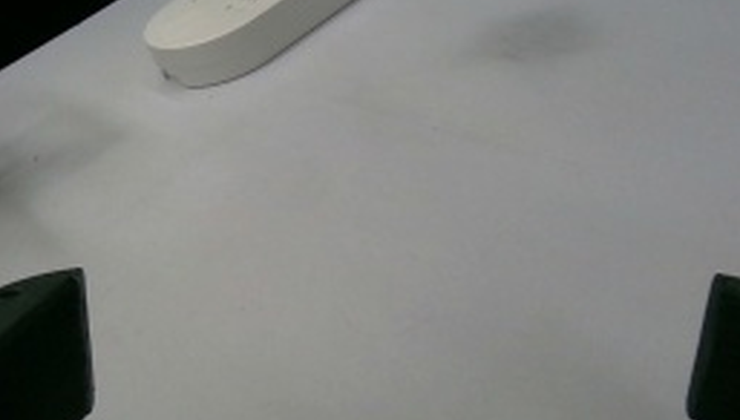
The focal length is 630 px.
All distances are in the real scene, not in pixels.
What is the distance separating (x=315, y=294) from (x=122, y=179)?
16.4 centimetres

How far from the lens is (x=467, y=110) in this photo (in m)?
0.308

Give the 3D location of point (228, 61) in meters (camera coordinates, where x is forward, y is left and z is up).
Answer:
(0.388, 0.088, 0.092)

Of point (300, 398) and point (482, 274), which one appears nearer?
point (300, 398)

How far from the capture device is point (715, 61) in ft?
0.938

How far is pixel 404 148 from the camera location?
299 mm

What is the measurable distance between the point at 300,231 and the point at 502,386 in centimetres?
11.6

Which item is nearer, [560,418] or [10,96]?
[560,418]

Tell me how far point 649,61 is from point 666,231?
0.108 m

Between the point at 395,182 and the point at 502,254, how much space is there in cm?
6.6

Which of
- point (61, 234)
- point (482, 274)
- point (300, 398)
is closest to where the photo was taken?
point (300, 398)

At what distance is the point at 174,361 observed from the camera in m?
0.238

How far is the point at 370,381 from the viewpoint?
210 mm

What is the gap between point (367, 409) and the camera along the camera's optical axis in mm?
201

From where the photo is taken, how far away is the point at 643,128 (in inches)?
10.49

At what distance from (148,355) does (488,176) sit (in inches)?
6.23

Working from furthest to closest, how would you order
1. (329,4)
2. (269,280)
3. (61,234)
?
(329,4)
(61,234)
(269,280)

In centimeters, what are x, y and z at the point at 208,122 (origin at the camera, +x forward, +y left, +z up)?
(36.7, 9.6, 5.2)

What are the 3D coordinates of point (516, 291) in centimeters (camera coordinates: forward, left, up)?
(22.2, -5.1, -2.9)

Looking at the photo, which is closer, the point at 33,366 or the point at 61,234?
the point at 33,366

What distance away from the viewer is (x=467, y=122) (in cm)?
30.1

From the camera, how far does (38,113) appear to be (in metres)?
0.442

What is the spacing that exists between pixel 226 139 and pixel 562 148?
0.588 feet
